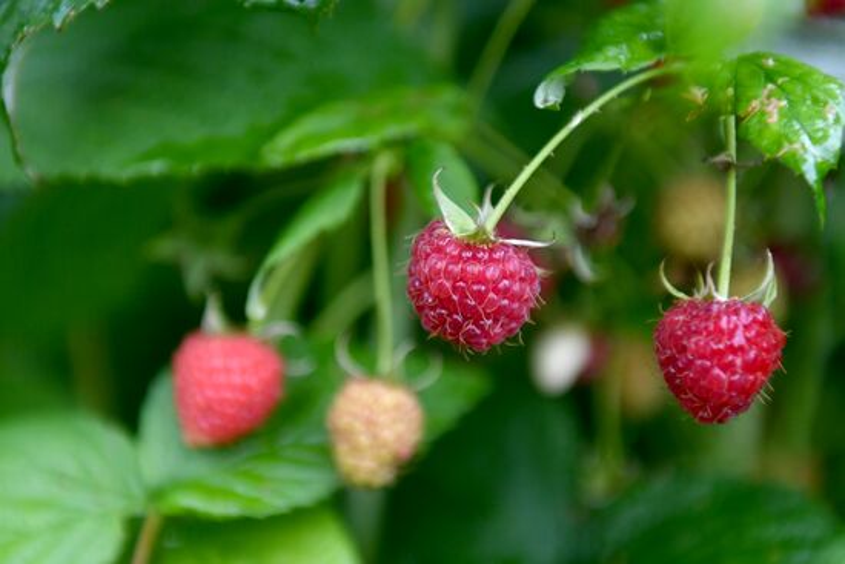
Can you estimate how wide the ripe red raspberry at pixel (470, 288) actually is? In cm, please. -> Around 1.8 centimeters
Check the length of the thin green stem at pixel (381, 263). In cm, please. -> Around 3.6 centimeters
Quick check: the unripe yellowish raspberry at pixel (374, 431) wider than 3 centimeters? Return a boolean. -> False
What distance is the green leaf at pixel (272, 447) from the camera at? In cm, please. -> Around 33.4 centimeters
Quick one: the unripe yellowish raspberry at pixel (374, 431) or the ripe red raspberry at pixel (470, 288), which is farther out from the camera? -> The unripe yellowish raspberry
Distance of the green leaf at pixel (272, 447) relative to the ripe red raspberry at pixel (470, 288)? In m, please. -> Around 0.076 meters
